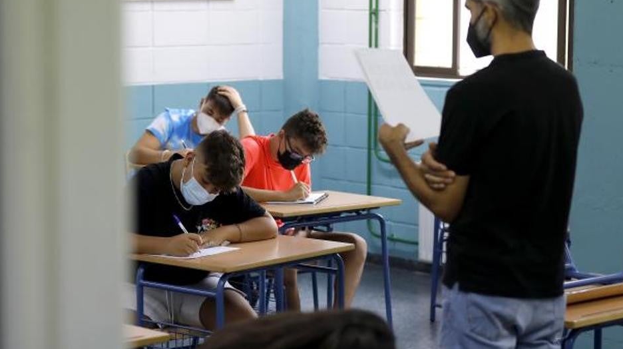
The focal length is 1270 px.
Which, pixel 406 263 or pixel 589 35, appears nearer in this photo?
pixel 589 35

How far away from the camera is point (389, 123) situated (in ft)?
9.03

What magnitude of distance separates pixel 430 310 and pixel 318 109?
1987mm

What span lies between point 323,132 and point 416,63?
202 centimetres

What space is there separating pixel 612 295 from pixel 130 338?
1.39 meters

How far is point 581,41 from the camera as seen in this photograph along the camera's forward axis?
443 centimetres

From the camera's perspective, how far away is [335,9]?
7.83 metres

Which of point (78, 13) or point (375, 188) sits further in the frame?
point (375, 188)

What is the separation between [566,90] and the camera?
8.90 feet

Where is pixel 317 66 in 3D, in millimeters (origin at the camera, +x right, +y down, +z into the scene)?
(36, -680, 7983)

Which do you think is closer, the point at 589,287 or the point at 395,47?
the point at 589,287

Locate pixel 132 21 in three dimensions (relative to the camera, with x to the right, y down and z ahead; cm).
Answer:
(-97, -83, 688)

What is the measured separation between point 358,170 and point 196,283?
3.46 m

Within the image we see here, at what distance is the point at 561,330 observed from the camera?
2.85m

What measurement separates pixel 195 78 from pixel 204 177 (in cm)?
320

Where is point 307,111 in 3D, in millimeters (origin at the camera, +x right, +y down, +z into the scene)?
(-17, -287, 5791)

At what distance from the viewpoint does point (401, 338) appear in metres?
5.91

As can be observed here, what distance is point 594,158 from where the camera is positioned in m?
4.43

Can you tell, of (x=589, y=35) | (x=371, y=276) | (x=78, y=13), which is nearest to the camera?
(x=78, y=13)

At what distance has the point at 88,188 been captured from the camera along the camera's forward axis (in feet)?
3.16

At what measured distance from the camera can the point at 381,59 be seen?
2.89 metres

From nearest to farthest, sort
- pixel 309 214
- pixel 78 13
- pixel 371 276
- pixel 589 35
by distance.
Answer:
pixel 78 13, pixel 589 35, pixel 309 214, pixel 371 276

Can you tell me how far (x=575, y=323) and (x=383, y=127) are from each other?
926 millimetres
